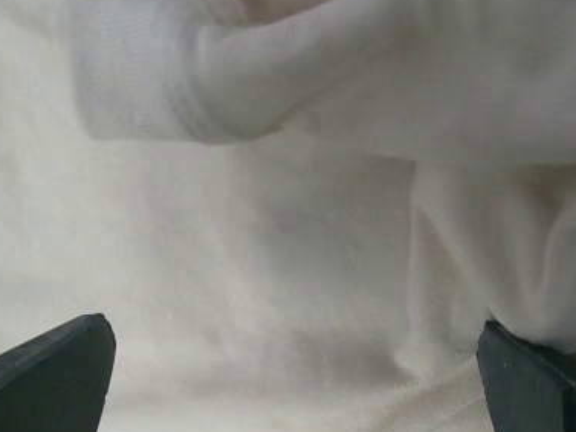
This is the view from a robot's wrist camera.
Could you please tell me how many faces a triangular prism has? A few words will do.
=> Five faces
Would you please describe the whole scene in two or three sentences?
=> Pale, off-white fabric fills most of the view, with a folded piece across the top and soft creases on the right. Two dark gripper fingertips reach in from the lower left and lower right corners.
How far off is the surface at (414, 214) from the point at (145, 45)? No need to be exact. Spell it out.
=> Seven centimetres.
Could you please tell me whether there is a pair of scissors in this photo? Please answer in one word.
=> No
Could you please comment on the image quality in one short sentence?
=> The image is somewhat soft and grainy, with muted lighting.
